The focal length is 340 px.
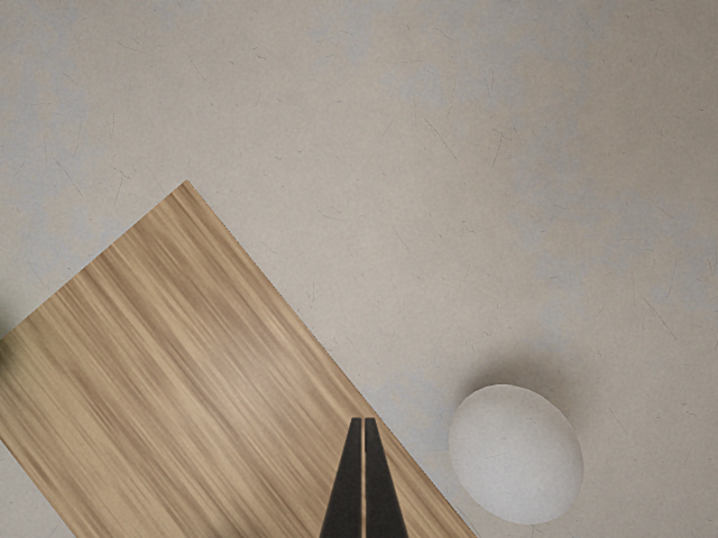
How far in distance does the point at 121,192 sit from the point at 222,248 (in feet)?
0.264

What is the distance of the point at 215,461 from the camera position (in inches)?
9.00

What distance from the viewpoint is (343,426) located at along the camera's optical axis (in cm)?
22.4

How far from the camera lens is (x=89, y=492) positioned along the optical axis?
234 mm

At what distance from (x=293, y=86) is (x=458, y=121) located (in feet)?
0.363

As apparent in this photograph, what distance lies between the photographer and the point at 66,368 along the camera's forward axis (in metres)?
0.233

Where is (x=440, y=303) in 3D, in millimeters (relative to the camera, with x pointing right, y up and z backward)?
(53, -22, -220)

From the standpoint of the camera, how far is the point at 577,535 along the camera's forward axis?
0.217 metres

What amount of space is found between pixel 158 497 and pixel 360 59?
1.061 feet

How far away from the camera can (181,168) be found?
0.228 meters

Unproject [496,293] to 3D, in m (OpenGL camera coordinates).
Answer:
(0.089, -0.016, -0.218)

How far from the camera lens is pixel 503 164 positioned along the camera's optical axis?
0.713 feet

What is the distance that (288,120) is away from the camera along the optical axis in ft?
0.735

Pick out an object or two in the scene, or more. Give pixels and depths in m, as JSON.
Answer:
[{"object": "ball", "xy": [516, 454], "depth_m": 0.157}]

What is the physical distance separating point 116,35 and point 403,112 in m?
0.202
